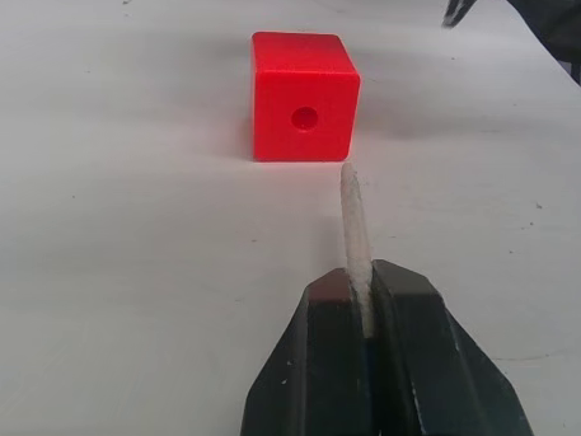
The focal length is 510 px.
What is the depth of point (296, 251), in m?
0.122
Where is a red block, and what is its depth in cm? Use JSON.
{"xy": [307, 78], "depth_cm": 13.1}
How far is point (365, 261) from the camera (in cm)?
9.2
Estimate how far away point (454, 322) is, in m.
0.072
